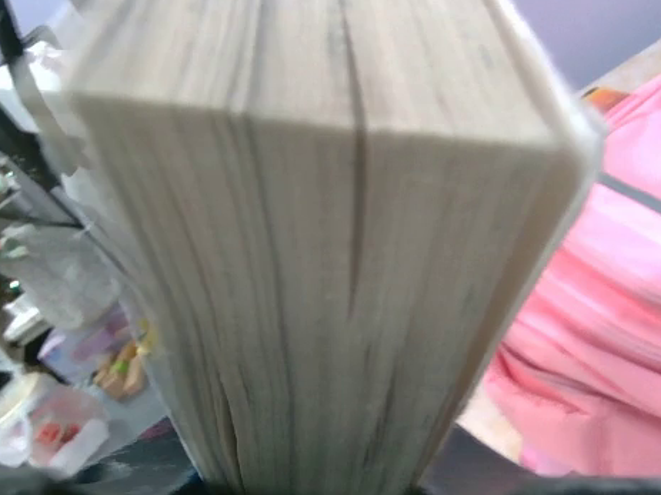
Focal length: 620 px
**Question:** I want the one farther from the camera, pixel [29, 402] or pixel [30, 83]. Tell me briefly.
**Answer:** Pixel [29, 402], I'd say.

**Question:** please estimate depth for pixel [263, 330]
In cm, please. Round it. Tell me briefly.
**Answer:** About 6 centimetres.

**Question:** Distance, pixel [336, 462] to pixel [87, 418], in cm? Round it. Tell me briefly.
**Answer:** They're about 89 centimetres apart.

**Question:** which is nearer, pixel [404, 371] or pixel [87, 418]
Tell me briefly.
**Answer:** I'd say pixel [404, 371].

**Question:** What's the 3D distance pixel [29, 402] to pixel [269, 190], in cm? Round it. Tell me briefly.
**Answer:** Around 87 centimetres.

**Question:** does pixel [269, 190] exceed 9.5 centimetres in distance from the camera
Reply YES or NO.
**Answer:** NO.

